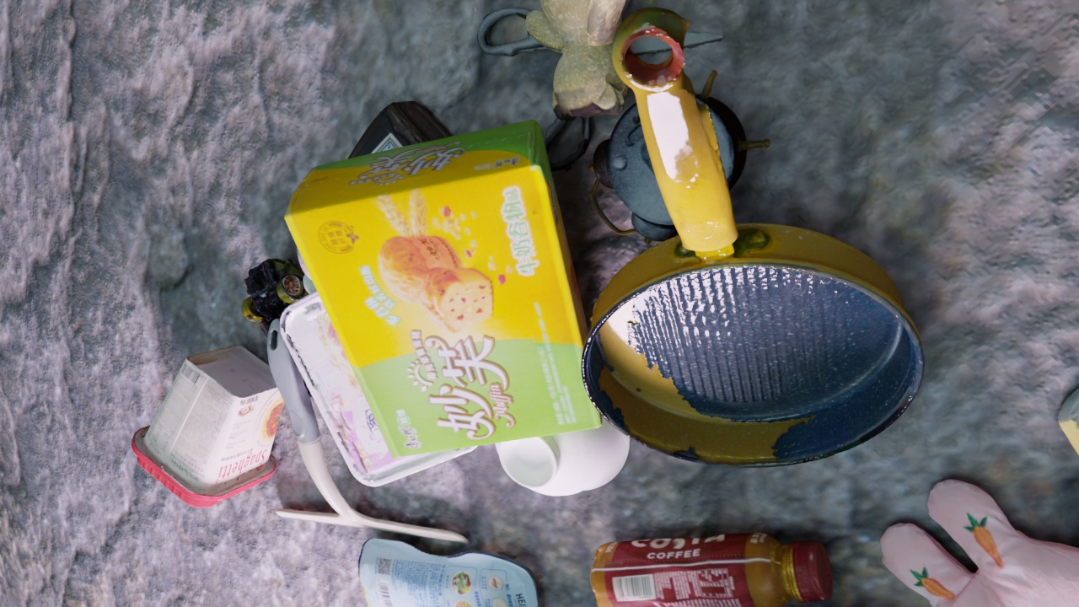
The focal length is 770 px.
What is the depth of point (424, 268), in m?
0.486
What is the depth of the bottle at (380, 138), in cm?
64.1
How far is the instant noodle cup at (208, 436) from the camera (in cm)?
77.0
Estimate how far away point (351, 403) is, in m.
0.630
